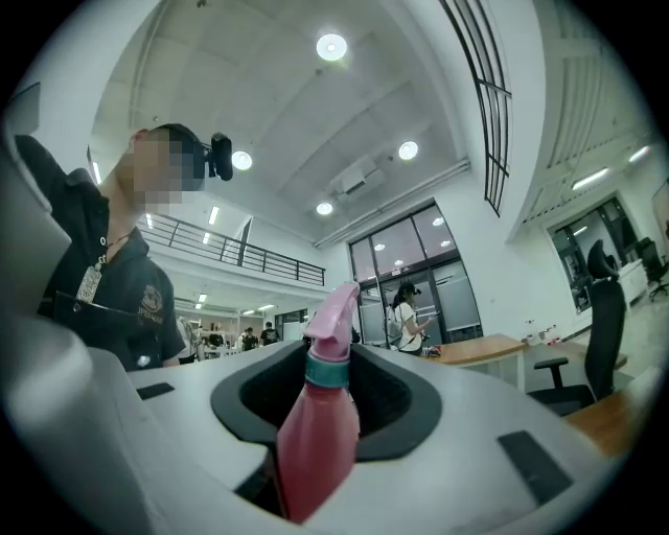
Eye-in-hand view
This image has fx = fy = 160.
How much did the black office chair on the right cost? I can't tell the chair's price from the photo.
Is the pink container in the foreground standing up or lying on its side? It is standing roughly upright, with a slight tilt.
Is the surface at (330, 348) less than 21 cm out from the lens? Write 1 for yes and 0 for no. 1
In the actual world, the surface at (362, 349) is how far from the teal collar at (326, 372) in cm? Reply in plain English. The distance is about 3 cm.
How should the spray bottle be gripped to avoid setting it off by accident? Grip it around its body and keep clear of the trigger.
